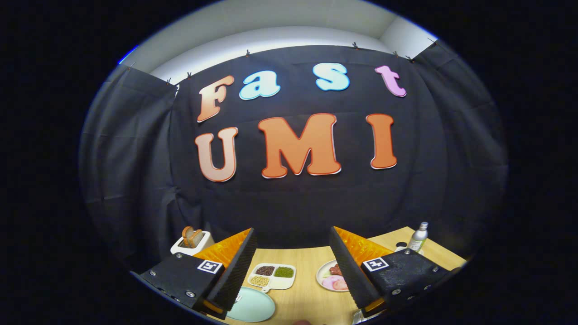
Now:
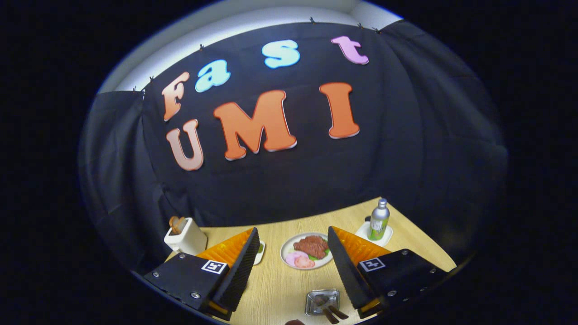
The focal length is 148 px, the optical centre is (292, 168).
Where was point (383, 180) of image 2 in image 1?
[410, 210]
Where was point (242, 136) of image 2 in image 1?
[286, 155]
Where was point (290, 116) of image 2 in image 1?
[337, 142]
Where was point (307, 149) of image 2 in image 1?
[348, 177]
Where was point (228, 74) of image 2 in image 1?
[277, 87]
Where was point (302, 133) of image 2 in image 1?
[346, 161]
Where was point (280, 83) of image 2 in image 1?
[330, 106]
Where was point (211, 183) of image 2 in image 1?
[236, 199]
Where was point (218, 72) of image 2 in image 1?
[266, 83]
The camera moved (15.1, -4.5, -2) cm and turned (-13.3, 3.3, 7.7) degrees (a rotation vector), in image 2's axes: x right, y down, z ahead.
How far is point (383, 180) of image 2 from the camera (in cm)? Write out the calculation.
Match in image 1: (410, 210)
Lens distortion: too large to triangulate
Depth by eye ≈ 72.5 cm
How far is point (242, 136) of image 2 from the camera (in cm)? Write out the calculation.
Match in image 1: (286, 155)
Lens distortion: too large to triangulate
Depth by eye ≈ 67.3 cm
